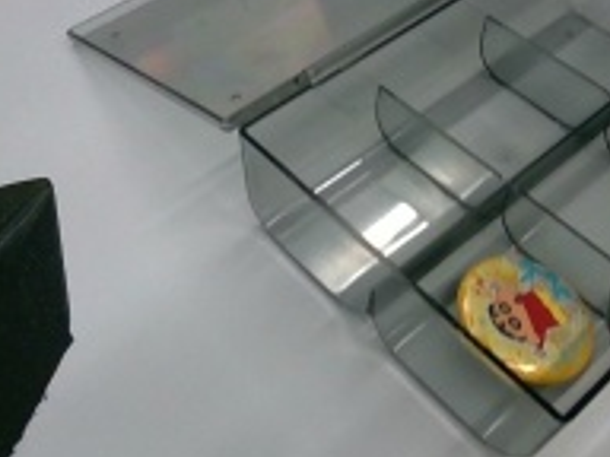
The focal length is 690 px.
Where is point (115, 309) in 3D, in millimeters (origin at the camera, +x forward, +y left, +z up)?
(226, 63, -27)

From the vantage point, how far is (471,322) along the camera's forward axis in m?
0.207

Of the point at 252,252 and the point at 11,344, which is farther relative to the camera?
the point at 252,252

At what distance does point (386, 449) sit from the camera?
200 millimetres

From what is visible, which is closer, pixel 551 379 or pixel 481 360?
pixel 481 360

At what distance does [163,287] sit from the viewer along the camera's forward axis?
231 mm

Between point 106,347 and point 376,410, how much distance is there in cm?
8.7

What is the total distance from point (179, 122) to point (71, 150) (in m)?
0.043

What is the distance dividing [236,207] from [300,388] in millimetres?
73

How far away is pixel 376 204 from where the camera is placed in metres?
0.247

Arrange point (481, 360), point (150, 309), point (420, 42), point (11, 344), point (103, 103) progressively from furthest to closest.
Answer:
point (103, 103)
point (420, 42)
point (150, 309)
point (481, 360)
point (11, 344)

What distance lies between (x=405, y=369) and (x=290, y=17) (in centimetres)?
17.4

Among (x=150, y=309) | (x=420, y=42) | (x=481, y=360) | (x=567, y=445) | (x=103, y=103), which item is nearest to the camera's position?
(x=481, y=360)

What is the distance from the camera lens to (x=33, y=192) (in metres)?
0.091

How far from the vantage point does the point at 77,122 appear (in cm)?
27.5

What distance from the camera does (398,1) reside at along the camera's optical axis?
1.041 feet

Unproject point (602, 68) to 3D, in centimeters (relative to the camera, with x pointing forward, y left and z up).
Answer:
(29.2, -12.4, 6.7)

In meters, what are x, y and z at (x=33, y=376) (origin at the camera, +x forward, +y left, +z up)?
(0.086, 0.034, -0.019)

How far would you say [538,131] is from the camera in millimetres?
271

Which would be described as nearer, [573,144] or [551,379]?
[551,379]

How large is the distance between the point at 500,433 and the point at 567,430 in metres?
0.029

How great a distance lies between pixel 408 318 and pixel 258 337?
53 millimetres

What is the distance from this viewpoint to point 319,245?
212mm
